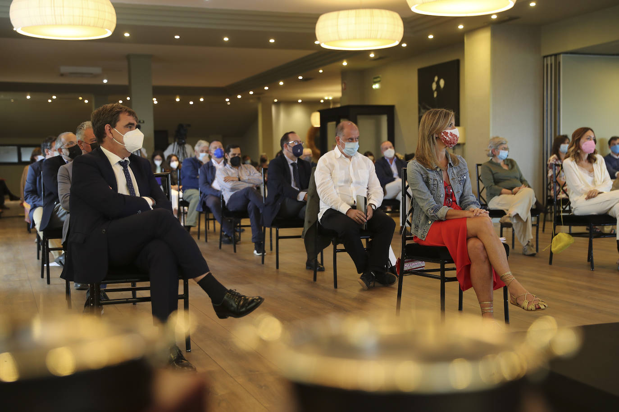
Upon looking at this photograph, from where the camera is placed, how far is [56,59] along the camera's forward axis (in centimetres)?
1275

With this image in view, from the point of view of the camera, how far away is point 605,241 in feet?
21.8

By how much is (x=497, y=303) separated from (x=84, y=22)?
420cm

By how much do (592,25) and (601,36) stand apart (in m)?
0.23

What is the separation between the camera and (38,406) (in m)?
0.52

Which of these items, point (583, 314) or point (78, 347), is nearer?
point (78, 347)

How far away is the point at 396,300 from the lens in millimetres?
3900

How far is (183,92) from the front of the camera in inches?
718

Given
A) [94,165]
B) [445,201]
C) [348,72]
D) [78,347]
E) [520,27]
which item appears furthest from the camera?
[348,72]

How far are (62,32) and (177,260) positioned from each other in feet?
13.8

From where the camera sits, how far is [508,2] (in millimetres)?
5043

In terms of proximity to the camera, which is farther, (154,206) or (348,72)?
(348,72)

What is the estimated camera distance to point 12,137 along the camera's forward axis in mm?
22047

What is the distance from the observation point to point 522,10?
8312mm

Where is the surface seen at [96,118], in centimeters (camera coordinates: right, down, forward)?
(-107, -44, 297)

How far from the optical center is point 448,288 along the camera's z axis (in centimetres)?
424

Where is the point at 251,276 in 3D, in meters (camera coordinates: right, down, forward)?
(-0.48, 0.58, 4.84)

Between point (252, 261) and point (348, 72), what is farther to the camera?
point (348, 72)

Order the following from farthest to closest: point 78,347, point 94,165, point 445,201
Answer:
point 445,201 → point 94,165 → point 78,347

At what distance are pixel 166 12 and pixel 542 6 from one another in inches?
211

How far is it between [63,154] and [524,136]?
289 inches

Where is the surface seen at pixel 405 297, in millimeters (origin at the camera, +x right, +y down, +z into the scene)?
(648, 615, 4000)

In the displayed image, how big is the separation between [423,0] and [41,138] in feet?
69.2
